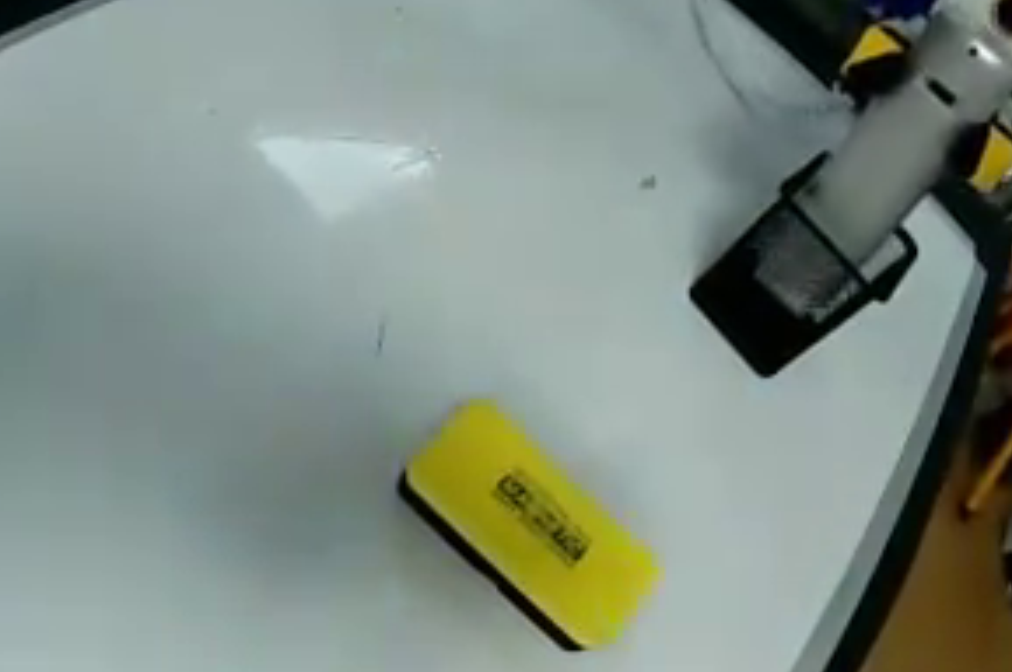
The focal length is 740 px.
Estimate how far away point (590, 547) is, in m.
0.299
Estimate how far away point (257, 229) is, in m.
0.336
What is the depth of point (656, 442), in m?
0.368
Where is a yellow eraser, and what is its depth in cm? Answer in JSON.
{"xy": [484, 488], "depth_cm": 29.5}
